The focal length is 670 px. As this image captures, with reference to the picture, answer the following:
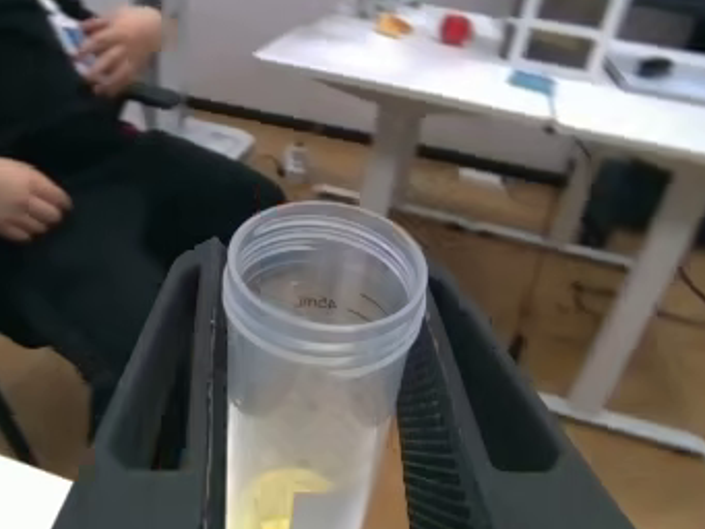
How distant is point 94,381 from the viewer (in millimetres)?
795

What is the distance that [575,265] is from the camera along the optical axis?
2450 millimetres

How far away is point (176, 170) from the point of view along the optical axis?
1.130 m

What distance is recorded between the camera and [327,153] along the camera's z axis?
304.4cm

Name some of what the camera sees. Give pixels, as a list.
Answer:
- tube [311, 406]

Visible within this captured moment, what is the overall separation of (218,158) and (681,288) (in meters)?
1.846

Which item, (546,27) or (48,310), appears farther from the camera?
(546,27)

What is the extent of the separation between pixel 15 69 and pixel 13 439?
1.972 ft

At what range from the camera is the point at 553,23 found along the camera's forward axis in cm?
164.3

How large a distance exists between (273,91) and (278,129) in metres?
0.179

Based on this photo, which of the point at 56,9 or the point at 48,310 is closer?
the point at 48,310

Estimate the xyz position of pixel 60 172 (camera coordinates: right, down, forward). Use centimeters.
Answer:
(-42.6, -13.5, 93.8)

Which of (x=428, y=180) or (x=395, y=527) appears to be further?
(x=428, y=180)

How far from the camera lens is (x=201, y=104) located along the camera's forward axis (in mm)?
3301

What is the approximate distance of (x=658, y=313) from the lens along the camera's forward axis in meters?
2.256

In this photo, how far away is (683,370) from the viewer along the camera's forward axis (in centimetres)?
199.3

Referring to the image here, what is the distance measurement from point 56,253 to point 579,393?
1.281 metres

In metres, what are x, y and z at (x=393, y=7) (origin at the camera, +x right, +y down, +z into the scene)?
(0.113, -0.763, 2.069)
